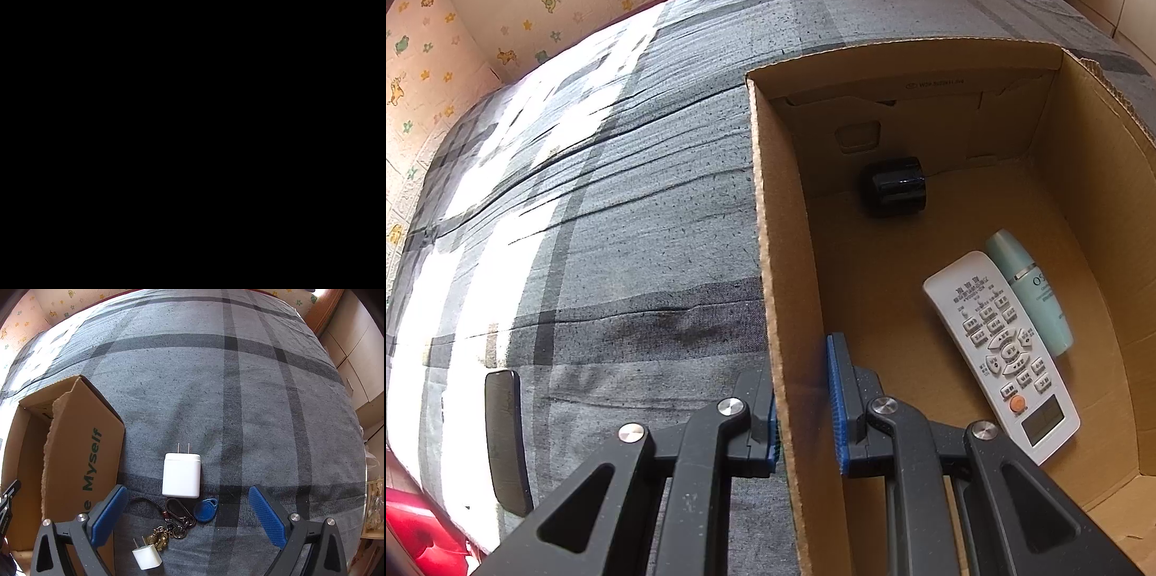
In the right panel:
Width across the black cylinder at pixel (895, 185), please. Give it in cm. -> 4.4
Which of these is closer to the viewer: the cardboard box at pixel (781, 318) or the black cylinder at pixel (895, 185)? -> cardboard box
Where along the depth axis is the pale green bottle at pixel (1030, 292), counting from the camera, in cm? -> 15.8
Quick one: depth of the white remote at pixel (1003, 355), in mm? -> 147
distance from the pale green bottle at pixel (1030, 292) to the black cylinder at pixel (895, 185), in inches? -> 4.2
